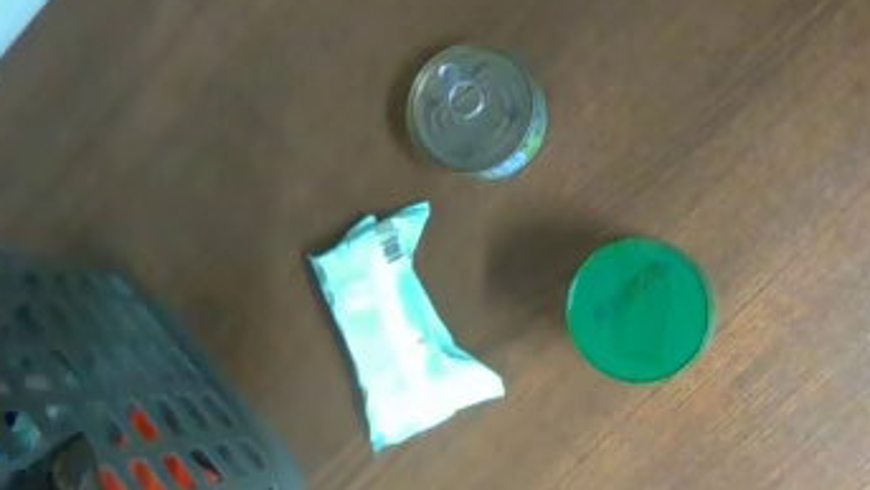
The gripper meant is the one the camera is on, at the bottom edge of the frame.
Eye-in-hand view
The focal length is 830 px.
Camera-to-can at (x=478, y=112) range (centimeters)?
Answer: 46.2 cm
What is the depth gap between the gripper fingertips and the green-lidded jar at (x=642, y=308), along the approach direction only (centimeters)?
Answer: 24.3 cm
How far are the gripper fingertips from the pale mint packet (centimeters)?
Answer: 36.8 cm
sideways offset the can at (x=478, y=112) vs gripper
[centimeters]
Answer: 2.9 cm to the left
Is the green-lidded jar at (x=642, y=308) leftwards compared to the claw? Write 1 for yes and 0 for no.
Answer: 0
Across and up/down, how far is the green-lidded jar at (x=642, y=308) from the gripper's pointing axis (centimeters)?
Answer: 5.2 cm to the right, 13.8 cm down
